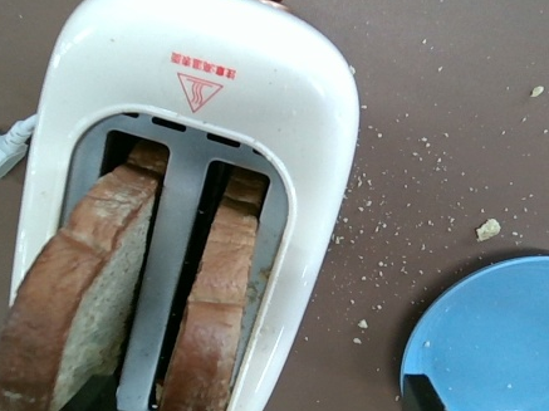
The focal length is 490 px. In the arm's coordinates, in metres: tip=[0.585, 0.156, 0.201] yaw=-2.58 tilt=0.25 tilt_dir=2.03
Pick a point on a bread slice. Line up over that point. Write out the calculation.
Bread slice: at (196, 391)
Where the gripper would land: (270, 310)
Gap right in the picture ≈ -0.016 m
Gap up in the picture ≈ 0.017 m, after correcting for the viewing angle (in raw pixels, the point is below the landing spot)
Picture right, in the arm's axes = (cos(yaw), sin(yaw)) = (cos(-2.58), sin(-2.58)) = (-0.846, -0.533)
Picture up, in the arm's axes = (-sin(yaw), cos(yaw)) = (0.533, -0.846)
Move = gap right × picture right + gap up × picture up = -0.016 × (-0.846, -0.533) + 0.017 × (0.533, -0.846) = (0.023, -0.006) m
New position = tip + move = (0.585, 0.156) + (0.023, -0.006) = (0.608, 0.150) m
Length of the move = √(0.023² + (-0.006)²) = 0.024 m
Already lined up (within 0.02 m)? 0.024 ≥ 0.02, so no
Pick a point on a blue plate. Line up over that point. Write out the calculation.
Blue plate: at (537, 350)
Where the gripper would land: (270, 310)
Gap right in the picture ≈ 0.202 m
Gap up in the picture ≈ -0.134 m
Picture right, in the arm's axes = (cos(yaw), sin(yaw)) = (cos(-2.58), sin(-2.58)) = (-0.846, -0.533)
Picture up, in the arm's axes = (-sin(yaw), cos(yaw)) = (0.533, -0.846)
Move = gap right × picture right + gap up × picture up = 0.202 × (-0.846, -0.533) + (-0.134) × (0.533, -0.846) = (-0.242, 0.006) m
New position = tip + move = (0.585, 0.156) + (-0.242, 0.006) = (0.343, 0.162) m
Length of the move = √((-0.242)² + 0.006²) = 0.242 m
Already lined up (within 0.02 m)? 0.242 ≥ 0.02, so no
